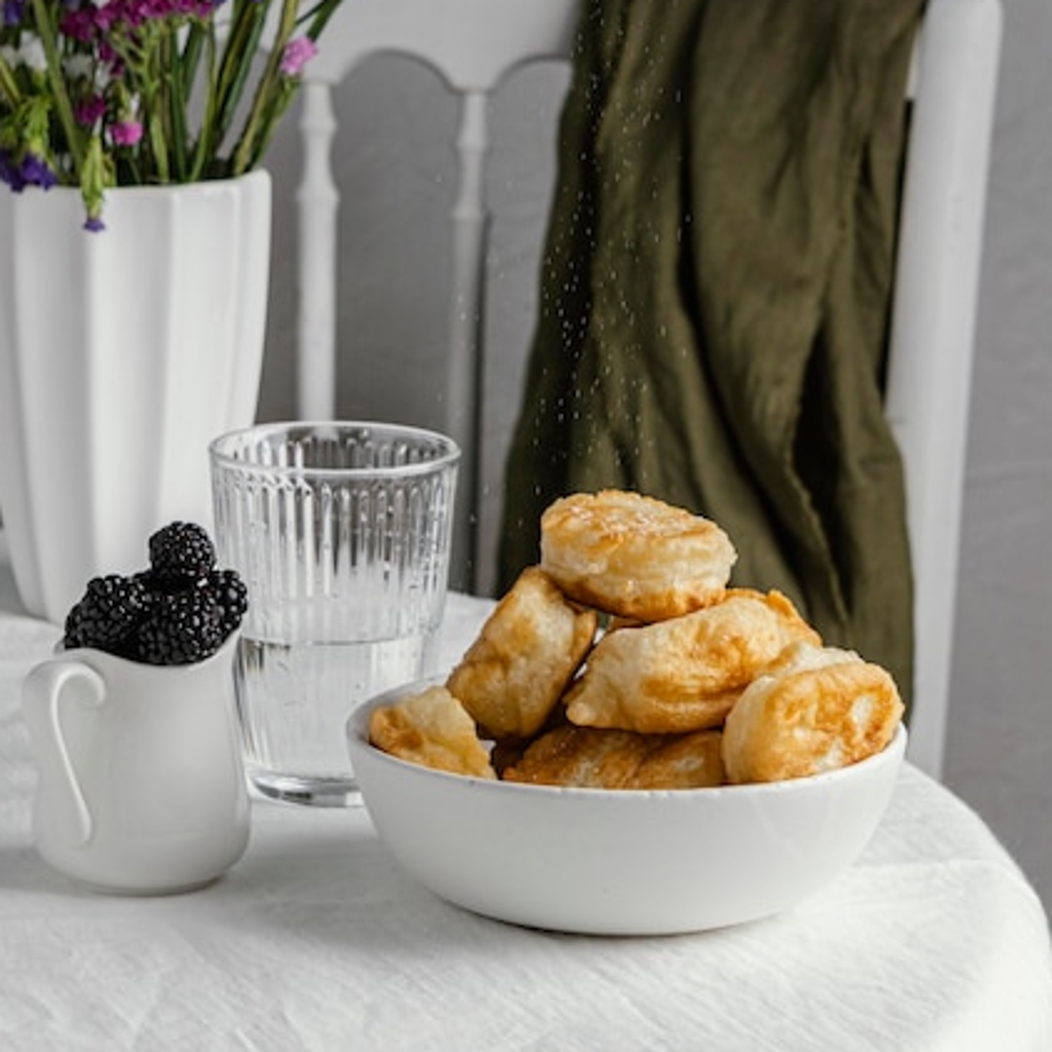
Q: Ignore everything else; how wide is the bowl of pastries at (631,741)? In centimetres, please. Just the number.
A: 17.4
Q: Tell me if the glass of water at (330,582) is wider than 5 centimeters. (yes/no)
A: yes
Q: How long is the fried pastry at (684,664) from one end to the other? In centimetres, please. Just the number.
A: 8.0
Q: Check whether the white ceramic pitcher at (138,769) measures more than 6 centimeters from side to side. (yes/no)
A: yes
